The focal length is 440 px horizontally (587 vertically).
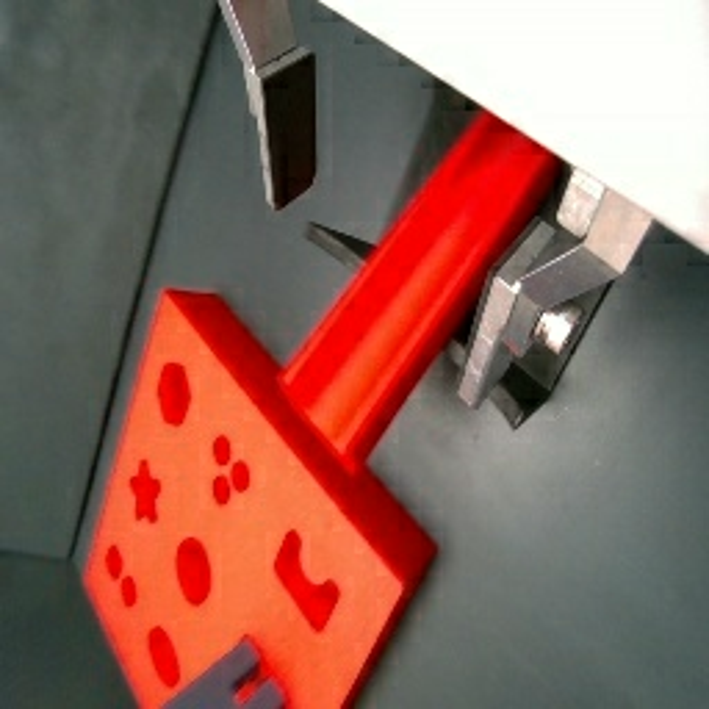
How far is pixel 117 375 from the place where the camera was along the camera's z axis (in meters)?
0.44

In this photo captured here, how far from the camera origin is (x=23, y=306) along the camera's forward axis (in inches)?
15.46

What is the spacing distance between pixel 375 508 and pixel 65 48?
1.146 feet

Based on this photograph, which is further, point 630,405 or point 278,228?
point 278,228

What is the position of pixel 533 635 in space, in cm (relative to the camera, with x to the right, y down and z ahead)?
(10.1, 11.3, 23.2)

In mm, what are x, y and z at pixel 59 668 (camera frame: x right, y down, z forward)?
(-286, 233, 428)

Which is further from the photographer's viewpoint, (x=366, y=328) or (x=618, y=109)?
(x=366, y=328)

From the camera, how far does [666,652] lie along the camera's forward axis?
0.660 ft

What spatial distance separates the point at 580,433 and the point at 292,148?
0.576 ft

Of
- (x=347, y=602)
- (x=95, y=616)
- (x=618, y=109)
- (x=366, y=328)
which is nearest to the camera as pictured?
(x=618, y=109)

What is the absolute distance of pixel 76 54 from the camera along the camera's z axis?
0.34 metres

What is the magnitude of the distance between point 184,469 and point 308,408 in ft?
0.56

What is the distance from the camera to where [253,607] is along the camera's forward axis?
0.902 feet

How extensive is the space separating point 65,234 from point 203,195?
0.428ft

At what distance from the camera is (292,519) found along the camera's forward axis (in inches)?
10.08

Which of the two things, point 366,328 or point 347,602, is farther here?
point 347,602

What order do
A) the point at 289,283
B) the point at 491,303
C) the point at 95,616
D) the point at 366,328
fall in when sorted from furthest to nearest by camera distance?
the point at 95,616
the point at 289,283
the point at 366,328
the point at 491,303

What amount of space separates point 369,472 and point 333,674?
0.297ft

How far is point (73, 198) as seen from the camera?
1.215ft

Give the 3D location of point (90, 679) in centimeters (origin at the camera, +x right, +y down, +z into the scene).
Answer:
(-25.7, 24.3, 43.1)

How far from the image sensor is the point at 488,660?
245 mm

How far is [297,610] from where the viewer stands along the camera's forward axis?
10.05 inches

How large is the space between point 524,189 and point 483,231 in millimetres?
25
